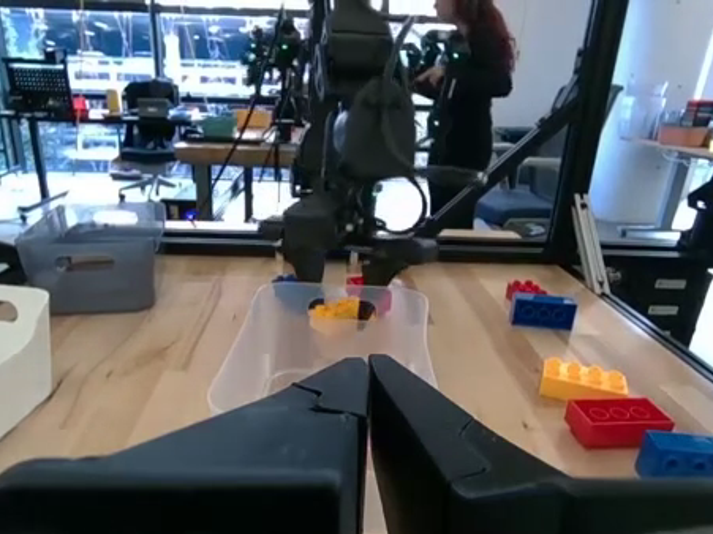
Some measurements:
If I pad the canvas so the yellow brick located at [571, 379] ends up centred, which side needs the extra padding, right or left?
Right.
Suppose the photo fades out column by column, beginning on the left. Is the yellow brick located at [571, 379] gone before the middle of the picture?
No.
